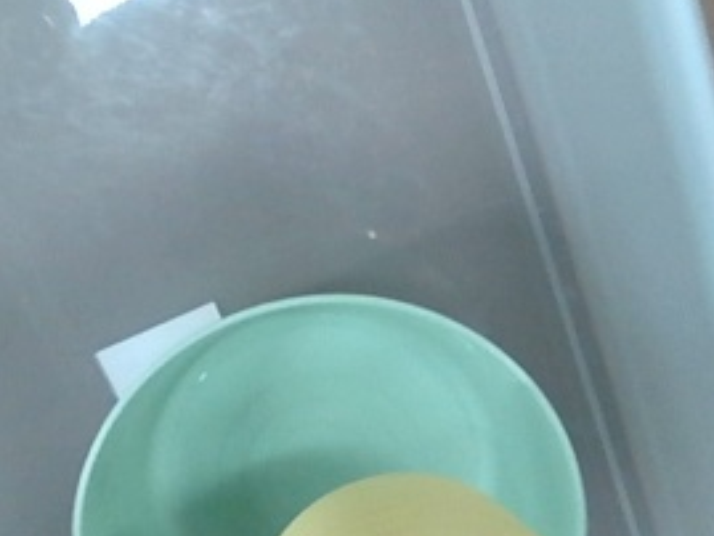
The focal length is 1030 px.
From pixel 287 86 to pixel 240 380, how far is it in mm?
78

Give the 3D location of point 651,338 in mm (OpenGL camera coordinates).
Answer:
(80, -20, -284)

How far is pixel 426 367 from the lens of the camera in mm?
276

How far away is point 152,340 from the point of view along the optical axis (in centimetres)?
27.3

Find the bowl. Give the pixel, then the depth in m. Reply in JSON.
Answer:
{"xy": [293, 457], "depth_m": 0.281}

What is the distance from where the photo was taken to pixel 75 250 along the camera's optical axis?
0.267 m

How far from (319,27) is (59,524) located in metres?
0.152

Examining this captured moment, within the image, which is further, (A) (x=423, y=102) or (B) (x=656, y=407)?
(B) (x=656, y=407)

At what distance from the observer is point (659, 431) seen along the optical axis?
0.289 meters

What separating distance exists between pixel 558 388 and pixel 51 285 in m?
0.140

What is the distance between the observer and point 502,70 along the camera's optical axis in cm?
26.6

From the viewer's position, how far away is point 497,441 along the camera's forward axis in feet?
0.901

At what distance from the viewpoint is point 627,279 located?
280mm

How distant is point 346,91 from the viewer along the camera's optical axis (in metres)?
0.264

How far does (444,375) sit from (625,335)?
0.051 m

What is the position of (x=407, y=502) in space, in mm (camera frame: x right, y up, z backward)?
(10, -45, -195)
